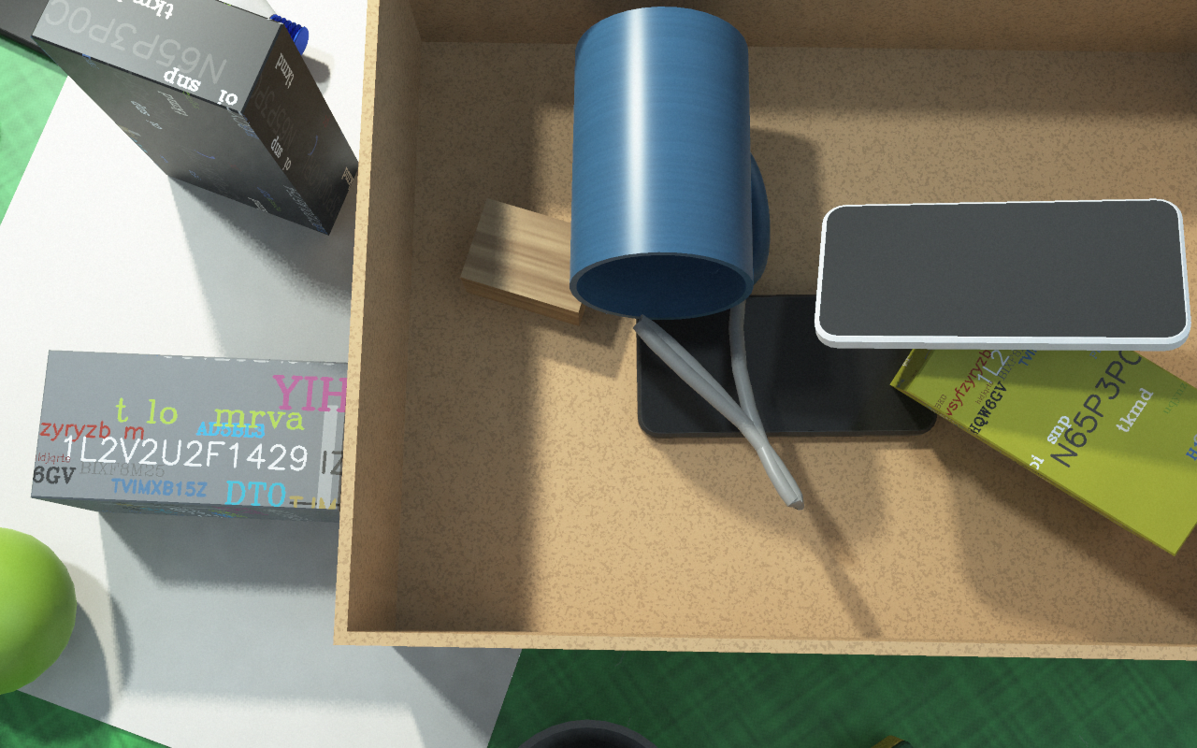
camera to the block located at <523, 262> distance pls
Answer: 61.4cm or so.
Order the spot at <990, 109> and the mug located at <664, 167> by distance to the camera: which is closest?
Answer: Should be the mug located at <664, 167>.
Roughly how far is the block located at <523, 262> from the box located at <209, 99> in the actual scene?
Answer: Estimated: 17.1cm.
